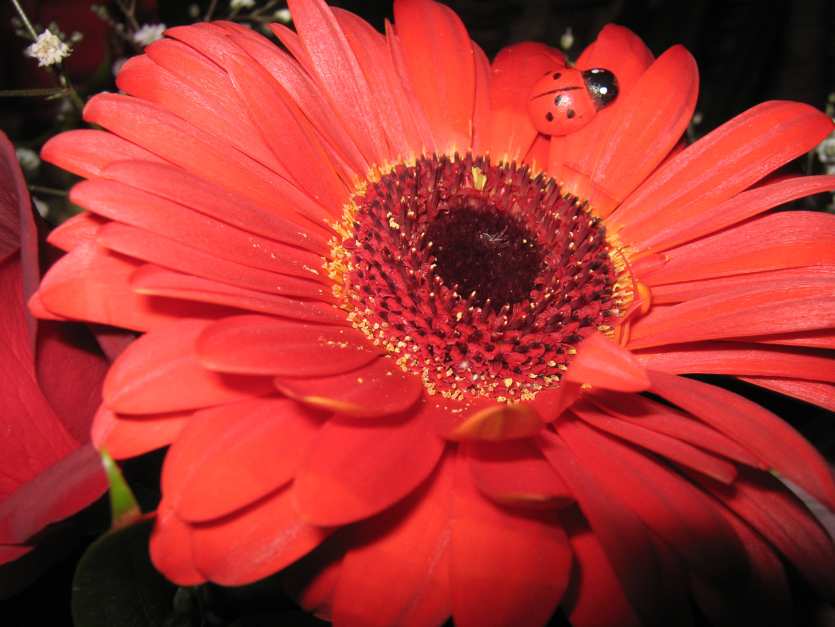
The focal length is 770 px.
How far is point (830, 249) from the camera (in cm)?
11.7
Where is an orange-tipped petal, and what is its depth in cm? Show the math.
Pixel: (357, 390)
Opposite edges: (280, 391), (423, 388)
Size in pixels = sqrt((423 - 280)^2 + (391 - 388)^2) = 143 px
Actual size ≈ 1.7 cm
Depth = focal length * actual size / size in pixels = 770 * 1.7 / 143 = 9.2 cm
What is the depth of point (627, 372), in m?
0.082
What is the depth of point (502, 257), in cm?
13.5
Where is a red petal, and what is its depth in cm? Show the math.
Pixel: (190, 227)
Opposite edges: (73, 190), (321, 265)
Size in pixels = sqrt((321 - 73)^2 + (265 - 190)^2) = 259 px
Actual size ≈ 3.1 cm
Depth = focal length * actual size / size in pixels = 770 * 3.1 / 259 = 9.2 cm
